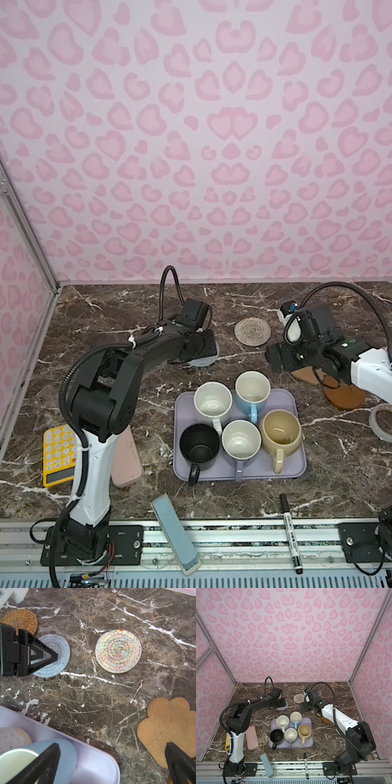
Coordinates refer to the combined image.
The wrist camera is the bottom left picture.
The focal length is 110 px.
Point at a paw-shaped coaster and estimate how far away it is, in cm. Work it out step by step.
Position in the image: (169, 725)
Opposite edges: (147, 749), (195, 711)
Span in pixels = √((195 − 147)² + (749 − 711)²) = 61 px
Real span ≈ 11.8 cm
Depth = focal length × real span / span in pixels = 110 × 11.8 / 61 = 21.3 cm
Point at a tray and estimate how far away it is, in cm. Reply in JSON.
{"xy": [96, 763], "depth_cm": 20.9}
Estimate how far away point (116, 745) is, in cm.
21.8
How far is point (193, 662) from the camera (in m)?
0.25
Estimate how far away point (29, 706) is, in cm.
24.4
